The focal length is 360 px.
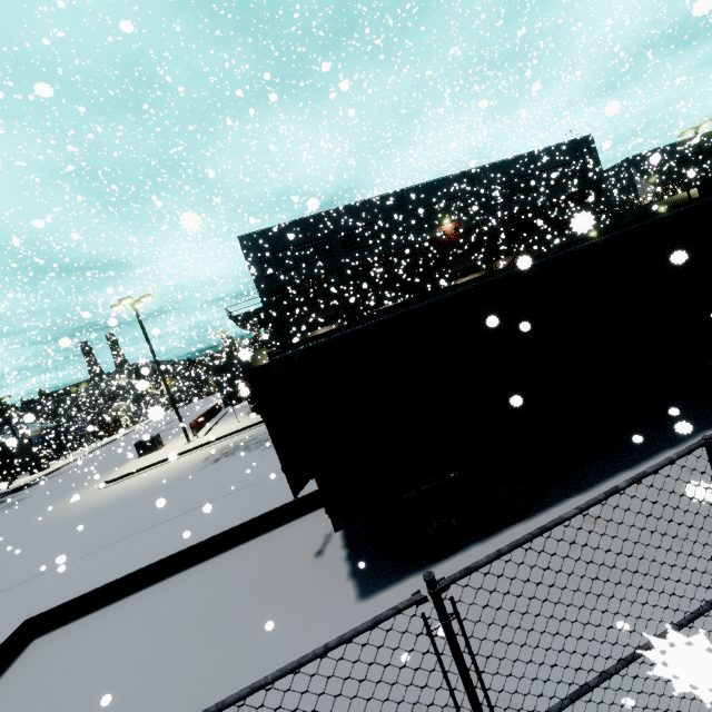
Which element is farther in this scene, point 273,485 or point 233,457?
point 233,457

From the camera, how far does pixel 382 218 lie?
35.6 metres

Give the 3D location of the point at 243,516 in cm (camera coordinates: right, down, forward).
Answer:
(-279, 397, 880)

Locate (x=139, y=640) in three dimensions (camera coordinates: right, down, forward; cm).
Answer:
(-385, 506, 633)

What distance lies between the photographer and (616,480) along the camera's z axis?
19.7 ft

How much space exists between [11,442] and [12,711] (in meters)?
4.33

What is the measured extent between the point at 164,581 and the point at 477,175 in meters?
42.0

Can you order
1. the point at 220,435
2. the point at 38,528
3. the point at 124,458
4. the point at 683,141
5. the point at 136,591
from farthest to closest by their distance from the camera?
the point at 683,141
the point at 124,458
the point at 220,435
the point at 38,528
the point at 136,591

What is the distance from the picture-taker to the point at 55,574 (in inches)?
372

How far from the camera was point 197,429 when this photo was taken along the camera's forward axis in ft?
88.8

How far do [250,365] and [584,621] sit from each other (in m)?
39.8

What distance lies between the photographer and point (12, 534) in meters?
17.0

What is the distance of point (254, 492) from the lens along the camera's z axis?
10203mm

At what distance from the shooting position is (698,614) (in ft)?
7.58

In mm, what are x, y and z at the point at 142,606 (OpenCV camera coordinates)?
(-4392, 5172, 7340)

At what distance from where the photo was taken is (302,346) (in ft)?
17.1

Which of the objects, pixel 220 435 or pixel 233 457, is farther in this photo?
pixel 220 435

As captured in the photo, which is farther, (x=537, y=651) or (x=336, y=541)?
(x=336, y=541)

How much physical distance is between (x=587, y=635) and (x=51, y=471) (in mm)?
51432

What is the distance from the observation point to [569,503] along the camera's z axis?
19.2 feet

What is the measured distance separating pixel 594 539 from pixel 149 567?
29.1 feet

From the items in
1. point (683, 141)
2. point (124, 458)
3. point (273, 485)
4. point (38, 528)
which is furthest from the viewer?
point (683, 141)

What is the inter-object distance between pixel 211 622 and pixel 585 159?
171 feet
